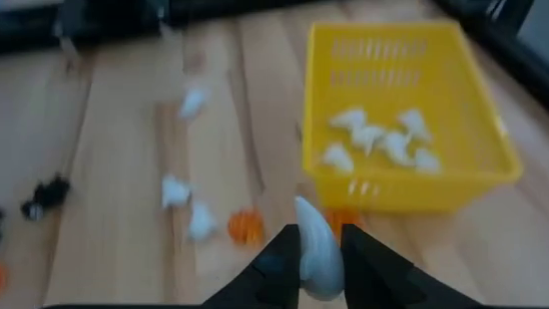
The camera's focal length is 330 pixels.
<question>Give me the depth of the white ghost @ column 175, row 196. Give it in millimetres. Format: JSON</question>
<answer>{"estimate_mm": 224}</answer>
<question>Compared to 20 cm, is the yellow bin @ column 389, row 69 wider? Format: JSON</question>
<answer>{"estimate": false}</answer>
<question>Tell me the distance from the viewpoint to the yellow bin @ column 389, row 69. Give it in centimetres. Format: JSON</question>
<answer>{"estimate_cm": 27.5}</answer>
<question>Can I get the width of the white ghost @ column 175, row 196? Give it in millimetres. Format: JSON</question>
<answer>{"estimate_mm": 20}</answer>
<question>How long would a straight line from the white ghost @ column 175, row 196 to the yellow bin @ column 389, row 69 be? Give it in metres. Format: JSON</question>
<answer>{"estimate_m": 0.200}</answer>
